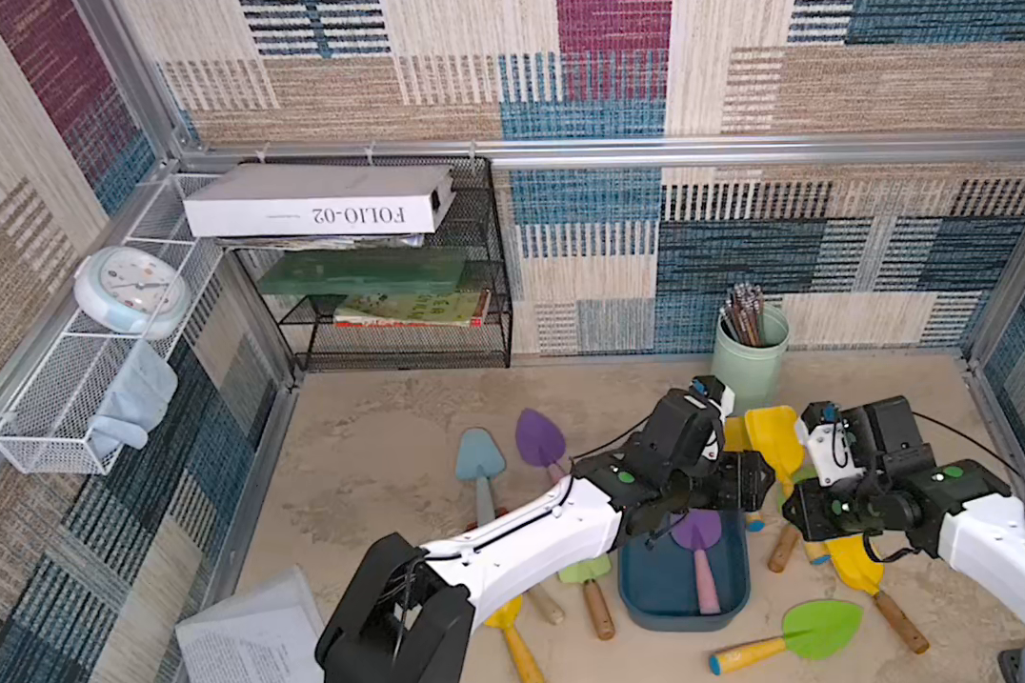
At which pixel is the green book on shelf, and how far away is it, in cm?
(291, 271), 103.0 cm
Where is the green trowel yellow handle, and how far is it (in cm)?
(813, 629), 93.0 cm
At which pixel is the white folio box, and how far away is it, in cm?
(281, 199), 81.3 cm
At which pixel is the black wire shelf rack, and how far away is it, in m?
(439, 298), 1.044 m
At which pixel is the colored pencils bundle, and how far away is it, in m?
(744, 310), 1.052 m
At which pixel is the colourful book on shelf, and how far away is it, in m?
(468, 311), 1.023 m
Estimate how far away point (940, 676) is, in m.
0.888
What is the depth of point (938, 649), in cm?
91.0
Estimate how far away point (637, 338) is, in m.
1.246
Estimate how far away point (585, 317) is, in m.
1.212
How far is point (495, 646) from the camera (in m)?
0.917
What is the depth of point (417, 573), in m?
0.523
